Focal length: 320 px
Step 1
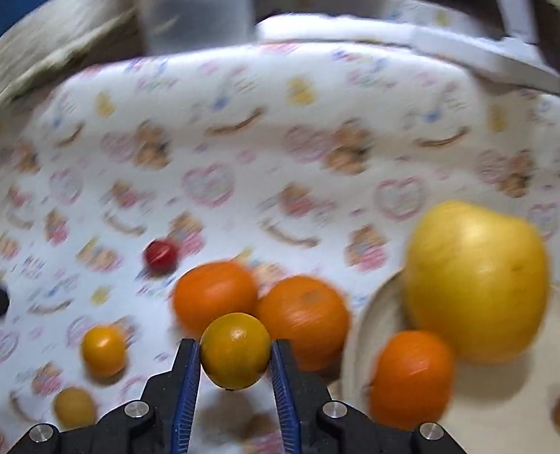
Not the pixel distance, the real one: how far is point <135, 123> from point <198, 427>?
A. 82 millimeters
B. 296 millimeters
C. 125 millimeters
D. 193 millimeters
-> D.
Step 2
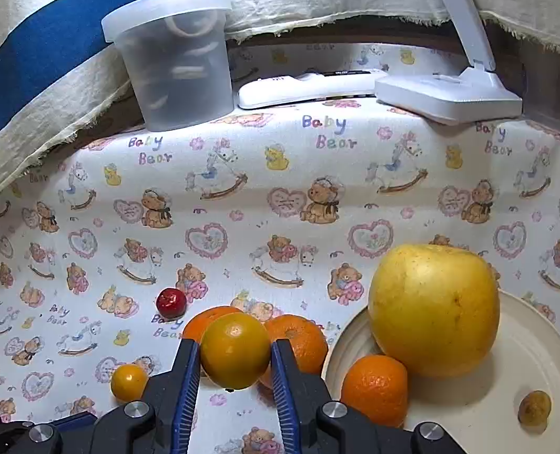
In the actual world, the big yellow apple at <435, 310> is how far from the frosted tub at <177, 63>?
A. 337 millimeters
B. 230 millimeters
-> B.
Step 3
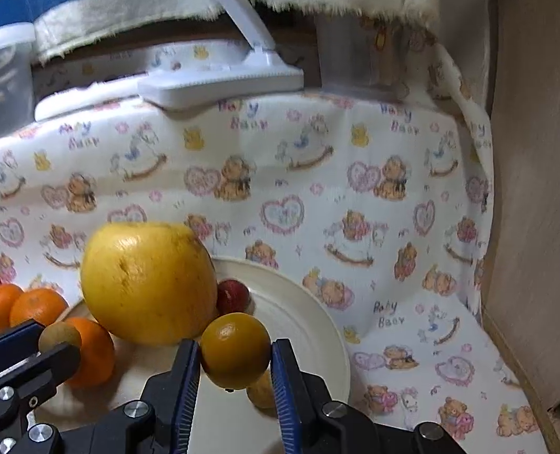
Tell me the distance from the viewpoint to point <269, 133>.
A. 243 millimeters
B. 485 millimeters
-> A.
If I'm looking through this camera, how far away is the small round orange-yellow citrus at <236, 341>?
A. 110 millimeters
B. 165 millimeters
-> A.
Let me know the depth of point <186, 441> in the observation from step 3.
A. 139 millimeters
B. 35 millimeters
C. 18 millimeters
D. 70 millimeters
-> D.
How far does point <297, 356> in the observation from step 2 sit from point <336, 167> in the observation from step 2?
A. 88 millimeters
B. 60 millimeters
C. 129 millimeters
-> C.
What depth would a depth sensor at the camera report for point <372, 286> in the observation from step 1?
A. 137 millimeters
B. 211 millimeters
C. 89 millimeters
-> B.
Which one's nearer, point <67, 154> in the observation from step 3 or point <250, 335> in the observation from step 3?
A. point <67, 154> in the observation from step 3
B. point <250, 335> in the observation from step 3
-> B.
